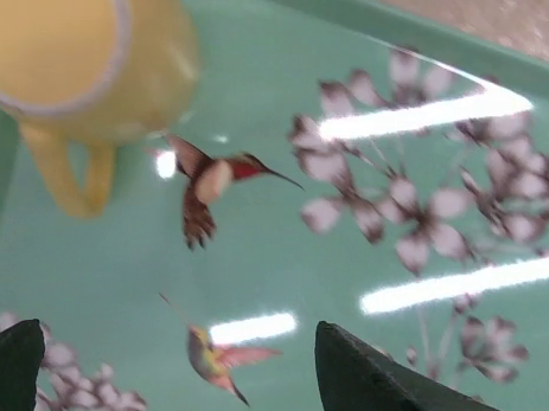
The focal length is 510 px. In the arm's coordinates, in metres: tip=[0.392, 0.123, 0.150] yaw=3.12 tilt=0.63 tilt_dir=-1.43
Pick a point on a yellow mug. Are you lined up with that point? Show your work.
Yellow mug: at (74, 25)
Spot straight below the gripper: (216, 241)
Gap right in the picture: about -0.036 m
Gap up in the picture: about 0.088 m
Picture right, in the arm's axes = (cos(yaw), sin(yaw)) = (cos(3.12), sin(3.12)) = (-1.000, 0.022)
Picture up, in the arm's axes = (-sin(yaw), cos(yaw)) = (-0.022, -1.000)
Move = gap right * picture right + gap up * picture up = -0.036 * (-1.000, 0.022) + 0.088 * (-0.022, -1.000) = (0.034, -0.089) m
New position = tip + move = (0.392, 0.123) + (0.034, -0.089) = (0.426, 0.034) m
Distance to move = sqrt(0.034^2 + (-0.089)^2) = 0.095 m
Lined up (within 0.02 m)? 0.095 >= 0.02, so no
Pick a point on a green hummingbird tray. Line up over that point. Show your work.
Green hummingbird tray: at (479, 231)
Spot straight below the gripper: (216, 241)
Gap right in the picture: about 0.135 m
Gap up in the picture: about 0.009 m
Picture right, in the arm's axes = (cos(yaw), sin(yaw)) = (cos(3.12), sin(3.12)) = (-1.000, 0.022)
Picture up, in the arm's axes = (-sin(yaw), cos(yaw)) = (-0.022, -1.000)
Move = gap right * picture right + gap up * picture up = 0.135 * (-1.000, 0.022) + 0.009 * (-0.022, -1.000) = (-0.135, -0.006) m
New position = tip + move = (0.392, 0.123) + (-0.135, -0.006) = (0.257, 0.117) m
Distance to move = sqrt((-0.135)^2 + (-0.006)^2) = 0.135 m
Lined up before the move (within 0.02 m)? 0.135 >= 0.02, so no
